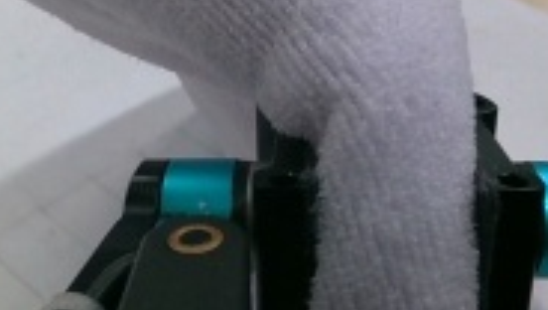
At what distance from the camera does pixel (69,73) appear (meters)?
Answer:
0.255 meters.
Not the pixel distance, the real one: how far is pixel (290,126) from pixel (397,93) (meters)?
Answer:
0.015 meters.
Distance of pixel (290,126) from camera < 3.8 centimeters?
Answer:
No.
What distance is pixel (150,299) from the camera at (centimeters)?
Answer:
6.4 centimeters.
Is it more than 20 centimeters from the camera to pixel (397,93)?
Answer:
No.
